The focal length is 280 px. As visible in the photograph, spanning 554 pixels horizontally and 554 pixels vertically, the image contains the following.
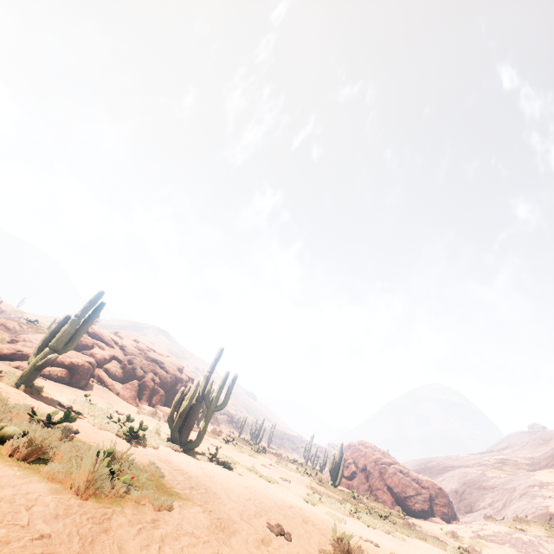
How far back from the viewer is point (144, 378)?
1973 cm

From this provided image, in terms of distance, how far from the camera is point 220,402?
2564 inches

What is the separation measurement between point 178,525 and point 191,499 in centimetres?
141

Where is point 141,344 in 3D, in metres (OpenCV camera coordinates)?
(-11.79, 5.84, 24.11)

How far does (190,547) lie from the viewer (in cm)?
322

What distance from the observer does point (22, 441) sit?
4012 mm

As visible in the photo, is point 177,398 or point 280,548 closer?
point 280,548

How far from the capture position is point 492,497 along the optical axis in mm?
35844

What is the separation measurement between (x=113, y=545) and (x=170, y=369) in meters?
20.5

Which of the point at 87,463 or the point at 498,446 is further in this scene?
the point at 498,446

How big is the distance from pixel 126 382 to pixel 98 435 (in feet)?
48.3

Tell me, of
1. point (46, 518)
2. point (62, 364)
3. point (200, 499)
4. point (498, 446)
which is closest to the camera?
point (46, 518)

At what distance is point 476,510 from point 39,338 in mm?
52252

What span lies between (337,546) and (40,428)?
18.8ft

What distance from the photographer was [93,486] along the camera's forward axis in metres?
3.46

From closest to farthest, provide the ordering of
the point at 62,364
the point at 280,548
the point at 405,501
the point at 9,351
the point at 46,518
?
the point at 46,518
the point at 280,548
the point at 9,351
the point at 62,364
the point at 405,501

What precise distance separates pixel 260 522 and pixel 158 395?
16.8 m

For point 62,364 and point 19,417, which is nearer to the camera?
point 19,417

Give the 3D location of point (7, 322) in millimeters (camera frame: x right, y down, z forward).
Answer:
(-19408, 3271, 19938)

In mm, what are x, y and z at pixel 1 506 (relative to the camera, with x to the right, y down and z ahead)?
(-2539, 2116, 2551)

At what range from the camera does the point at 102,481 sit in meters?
3.64

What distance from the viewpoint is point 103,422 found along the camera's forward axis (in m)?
8.46

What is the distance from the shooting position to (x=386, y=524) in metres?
12.4
